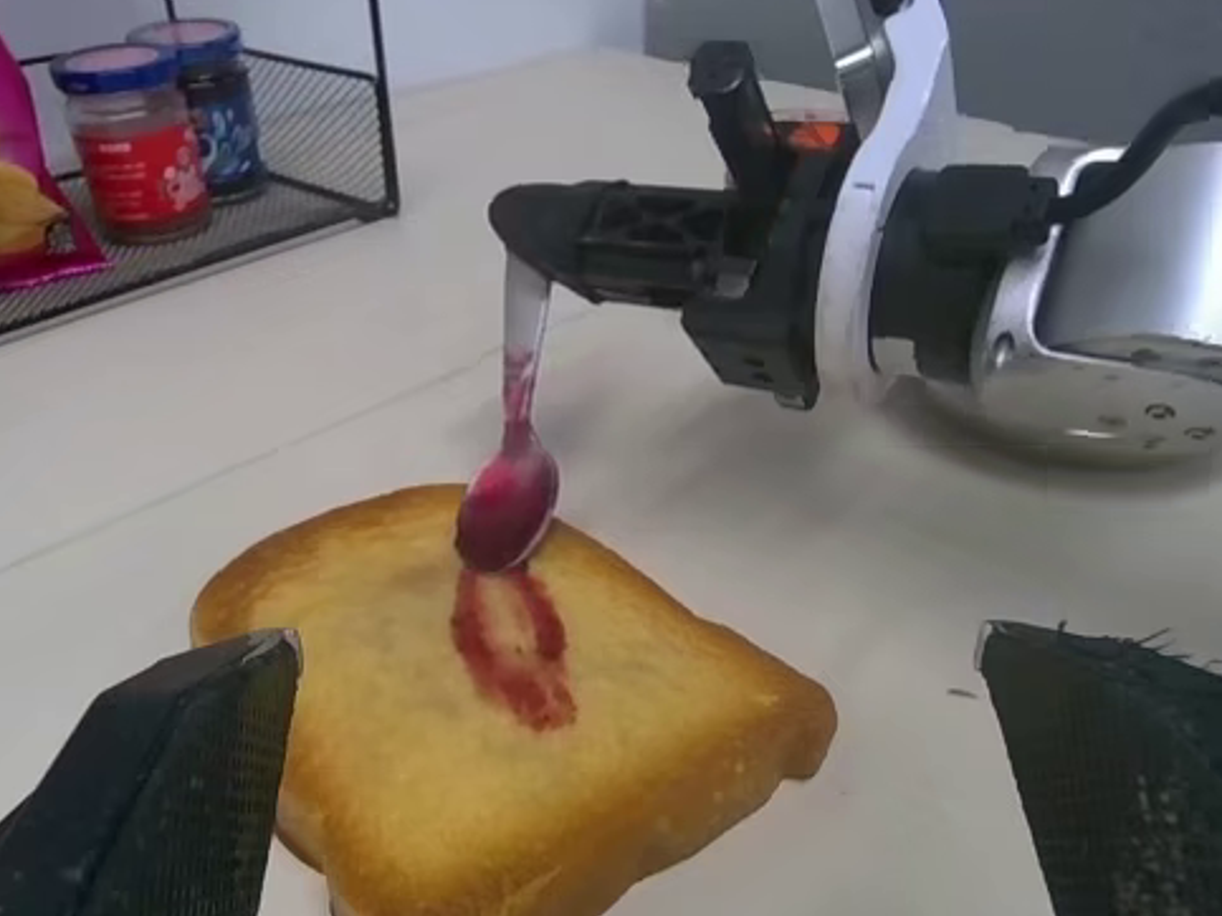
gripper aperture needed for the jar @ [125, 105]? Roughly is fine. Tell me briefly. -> The real width of the jar @ [125, 105] is roughly 5 cm.
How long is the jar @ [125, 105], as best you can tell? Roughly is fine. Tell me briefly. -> The actual length of the jar @ [125, 105] is close to 9 cm.
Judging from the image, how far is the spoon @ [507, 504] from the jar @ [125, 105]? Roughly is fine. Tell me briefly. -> From the spoon @ [507, 504] to the jar @ [125, 105] it is 35 cm.
